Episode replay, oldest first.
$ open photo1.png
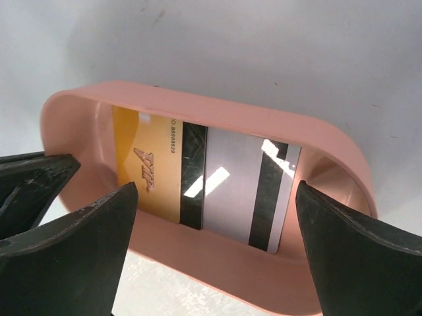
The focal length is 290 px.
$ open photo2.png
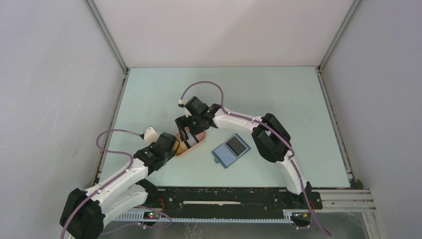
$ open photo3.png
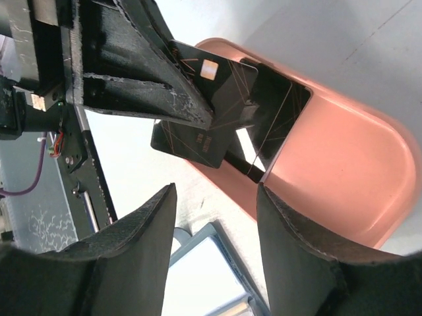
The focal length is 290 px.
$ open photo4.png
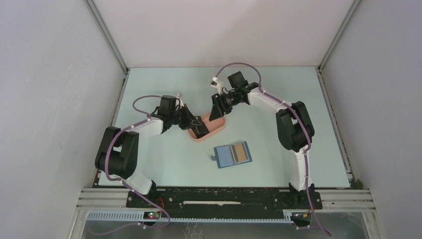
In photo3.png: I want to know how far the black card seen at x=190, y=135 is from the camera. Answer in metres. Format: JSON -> {"answer_m": 0.199}
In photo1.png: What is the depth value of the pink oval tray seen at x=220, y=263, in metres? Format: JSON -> {"answer_m": 0.179}
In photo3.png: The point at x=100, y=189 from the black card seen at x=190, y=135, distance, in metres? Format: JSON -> {"answer_m": 0.282}
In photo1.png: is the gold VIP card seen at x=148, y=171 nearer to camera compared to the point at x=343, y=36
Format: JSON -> {"answer": false}
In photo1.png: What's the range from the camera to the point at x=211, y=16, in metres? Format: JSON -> {"answer_m": 0.161}
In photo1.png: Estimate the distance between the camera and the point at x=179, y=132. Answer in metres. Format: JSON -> {"answer_m": 0.173}
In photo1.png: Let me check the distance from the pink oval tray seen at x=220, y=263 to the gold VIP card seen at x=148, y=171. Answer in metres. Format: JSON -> {"answer_m": 0.076}
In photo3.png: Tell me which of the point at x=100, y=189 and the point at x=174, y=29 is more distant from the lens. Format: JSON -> {"answer": "point at x=100, y=189"}
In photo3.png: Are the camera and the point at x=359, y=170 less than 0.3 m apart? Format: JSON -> {"answer": true}
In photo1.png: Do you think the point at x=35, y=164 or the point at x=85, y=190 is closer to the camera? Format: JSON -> {"answer": "point at x=35, y=164"}
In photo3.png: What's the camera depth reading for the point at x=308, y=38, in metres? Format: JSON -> {"answer_m": 0.207}
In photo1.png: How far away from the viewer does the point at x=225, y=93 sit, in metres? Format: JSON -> {"answer_m": 0.172}
